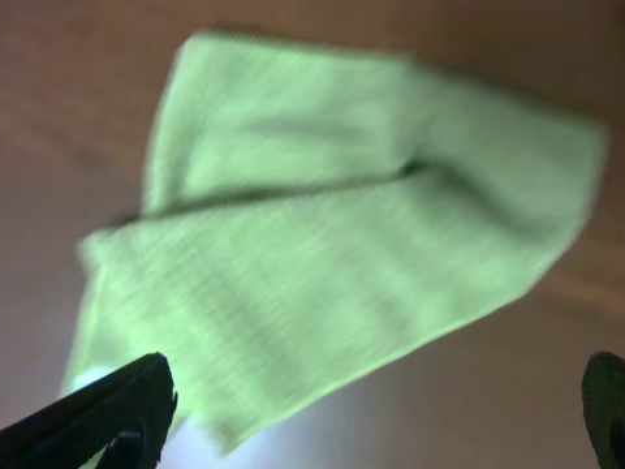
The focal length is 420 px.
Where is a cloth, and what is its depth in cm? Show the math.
Position in the image: (370, 188)
Endpoints: (266, 425), (395, 55)
Span in the image = √((395 - 266)² + (425 - 55)²) = 392 px
Physical span ≈ 24.0 cm
Distance = focal length × physical span / span in the image = 420 × 24.0 / 392 = 25.7 cm
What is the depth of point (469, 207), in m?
0.254
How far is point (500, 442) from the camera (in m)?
0.263
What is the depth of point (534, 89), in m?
0.249
